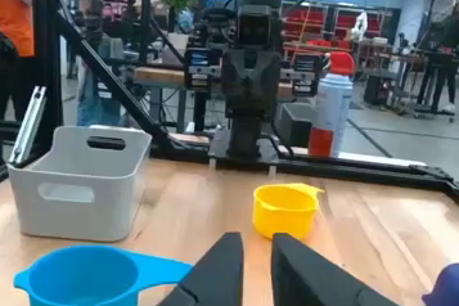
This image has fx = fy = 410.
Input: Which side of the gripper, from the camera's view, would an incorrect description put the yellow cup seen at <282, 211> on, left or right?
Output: left
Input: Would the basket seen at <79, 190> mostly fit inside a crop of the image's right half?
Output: no
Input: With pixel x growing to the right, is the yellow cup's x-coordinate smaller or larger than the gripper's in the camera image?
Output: larger
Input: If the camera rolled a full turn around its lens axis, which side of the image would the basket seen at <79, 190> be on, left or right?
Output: left
